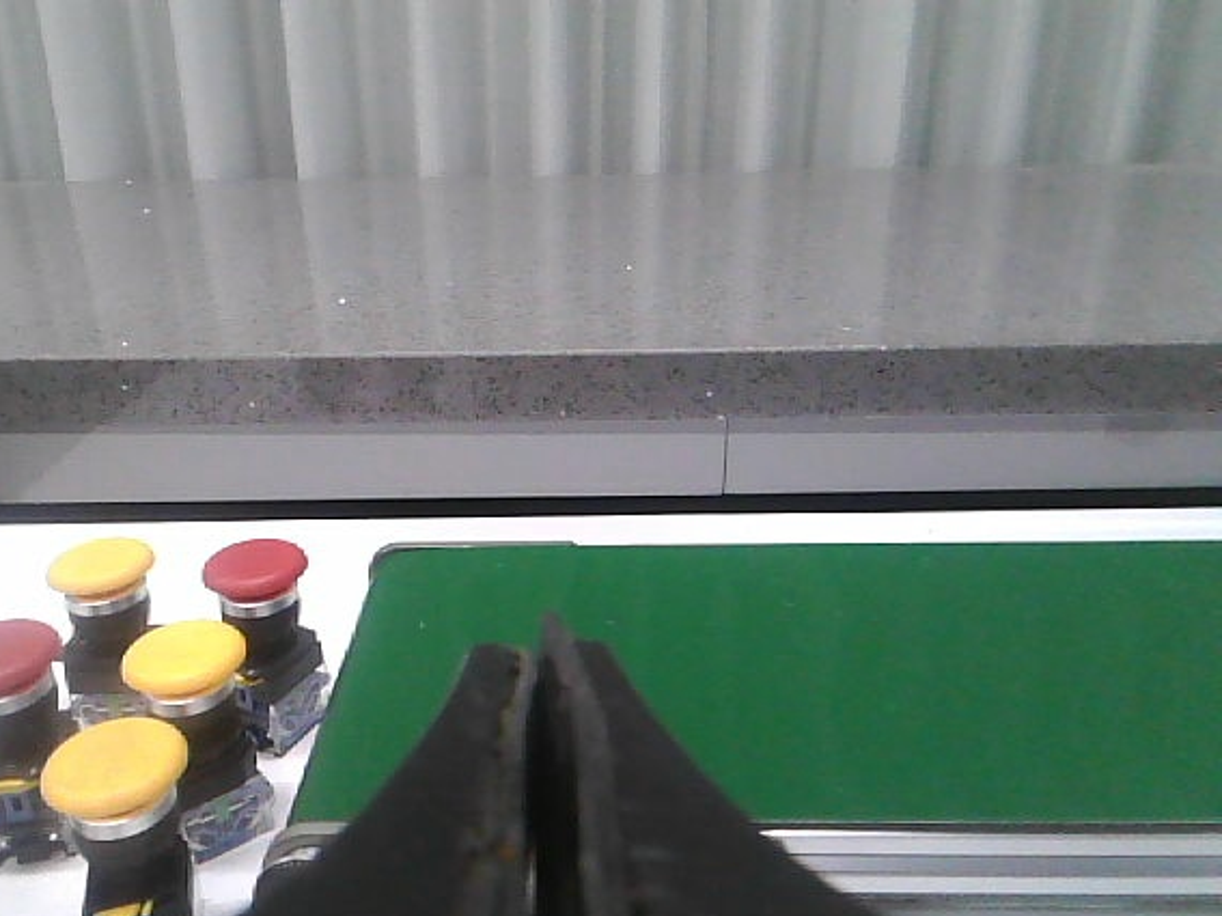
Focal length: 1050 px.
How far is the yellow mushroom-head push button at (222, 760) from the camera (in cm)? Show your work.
Real span ≈ 8.0 cm
Edges: (171, 625), (252, 837)
Apparent span = √((252 − 171)² + (837 − 625)²) = 227 px
Depth = focal length × real span / apparent span = 1050 × 8.0 / 227 = 37.0 cm
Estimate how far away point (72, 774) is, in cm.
28.9
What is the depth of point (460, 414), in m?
0.571
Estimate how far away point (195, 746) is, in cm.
34.6
